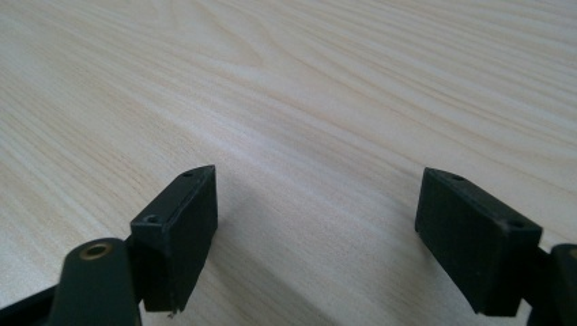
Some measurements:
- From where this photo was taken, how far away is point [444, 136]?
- 0.125 metres
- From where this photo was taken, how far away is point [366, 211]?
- 0.108 metres
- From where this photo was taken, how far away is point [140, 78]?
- 0.141 metres
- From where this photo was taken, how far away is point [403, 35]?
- 0.158 metres
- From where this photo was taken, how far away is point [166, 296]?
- 0.063 metres
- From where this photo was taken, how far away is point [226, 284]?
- 0.095 metres
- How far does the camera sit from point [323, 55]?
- 0.150 metres
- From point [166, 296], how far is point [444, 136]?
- 0.118 metres
